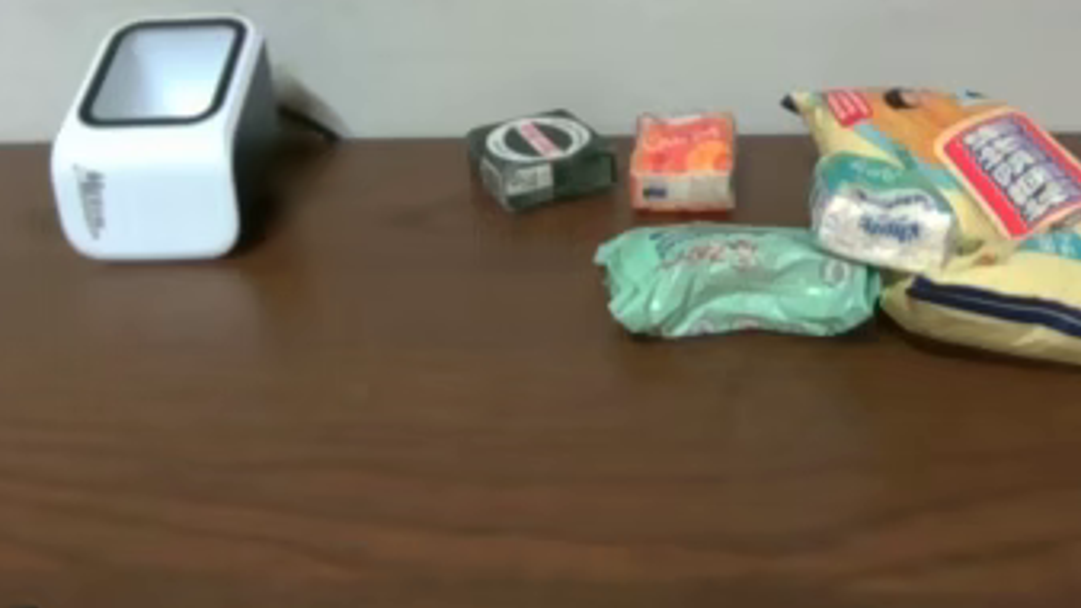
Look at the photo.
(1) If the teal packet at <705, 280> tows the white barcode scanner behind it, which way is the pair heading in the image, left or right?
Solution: right
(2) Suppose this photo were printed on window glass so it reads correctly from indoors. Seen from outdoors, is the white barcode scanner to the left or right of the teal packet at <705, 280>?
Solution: right
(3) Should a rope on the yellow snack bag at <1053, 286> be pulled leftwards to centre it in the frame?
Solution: yes
